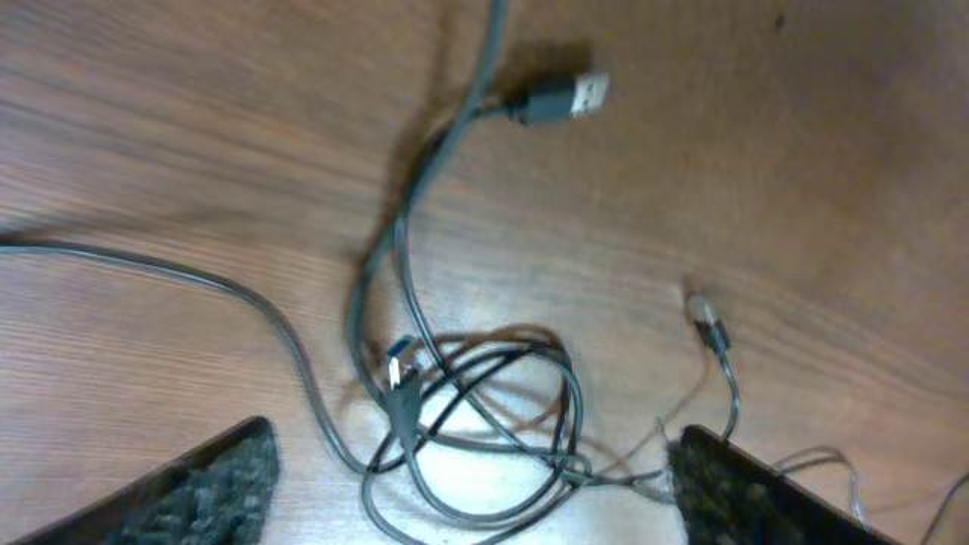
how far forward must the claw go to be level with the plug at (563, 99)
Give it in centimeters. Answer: 9.4
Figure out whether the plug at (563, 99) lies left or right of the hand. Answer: right
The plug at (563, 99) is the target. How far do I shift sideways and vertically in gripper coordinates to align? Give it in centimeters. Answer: 2.6 to the right, 5.3 up
